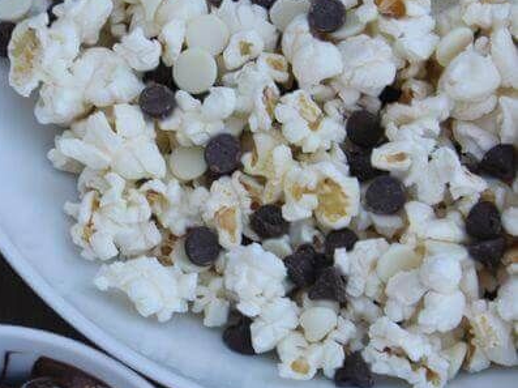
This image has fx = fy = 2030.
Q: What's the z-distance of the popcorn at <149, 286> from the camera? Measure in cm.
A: 59.8
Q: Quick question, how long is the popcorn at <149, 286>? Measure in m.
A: 0.028
